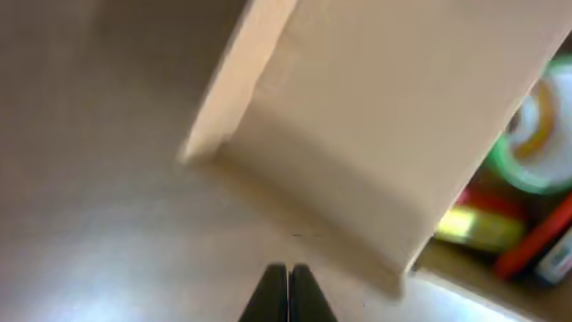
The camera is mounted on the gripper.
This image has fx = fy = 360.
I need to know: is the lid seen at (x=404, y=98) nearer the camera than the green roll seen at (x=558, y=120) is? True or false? true
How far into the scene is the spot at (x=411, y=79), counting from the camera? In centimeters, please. ~18.5 cm
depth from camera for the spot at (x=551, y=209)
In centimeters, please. ~26.9 cm
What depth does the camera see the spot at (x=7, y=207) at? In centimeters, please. ~28.5 cm
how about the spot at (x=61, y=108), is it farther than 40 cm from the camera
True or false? false
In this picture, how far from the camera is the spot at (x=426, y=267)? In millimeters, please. ~219 mm
